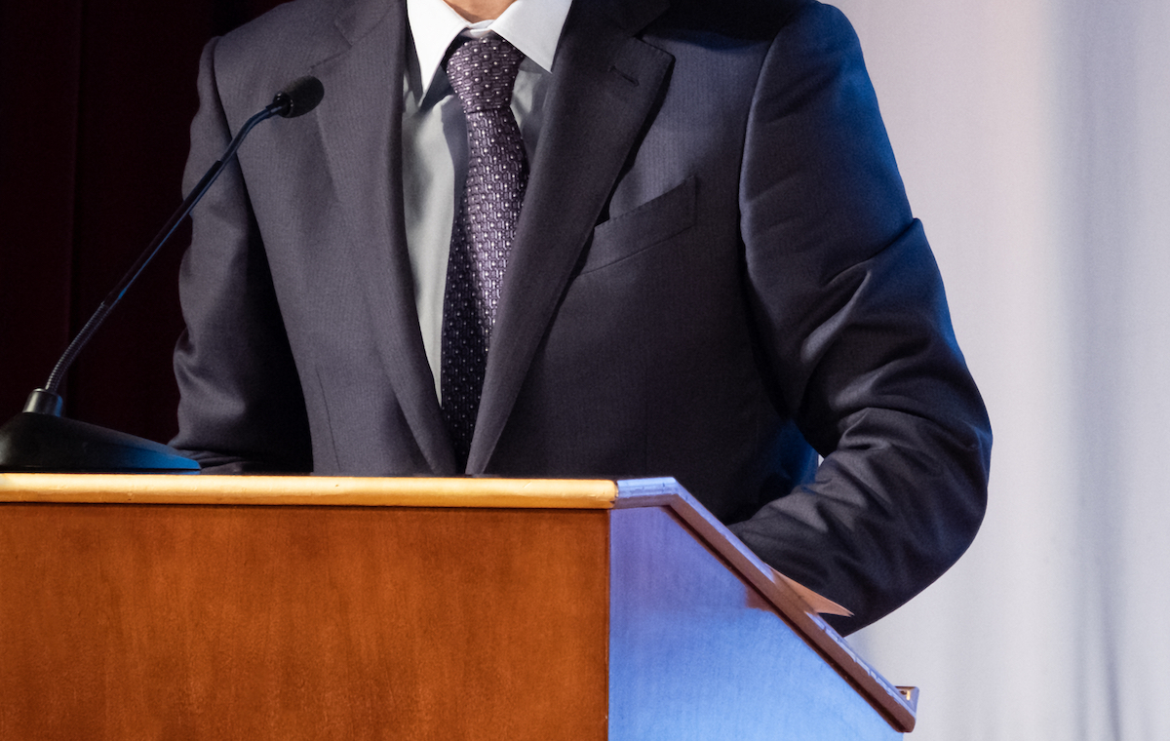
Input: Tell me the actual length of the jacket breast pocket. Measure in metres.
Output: ~0.1 m
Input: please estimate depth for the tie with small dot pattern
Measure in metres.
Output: ~1.3 m
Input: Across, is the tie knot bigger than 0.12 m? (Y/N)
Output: N
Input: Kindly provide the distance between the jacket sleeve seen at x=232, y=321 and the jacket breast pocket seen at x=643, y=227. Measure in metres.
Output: ~0.4 m
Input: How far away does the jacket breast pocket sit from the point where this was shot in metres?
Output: ~1.3 m
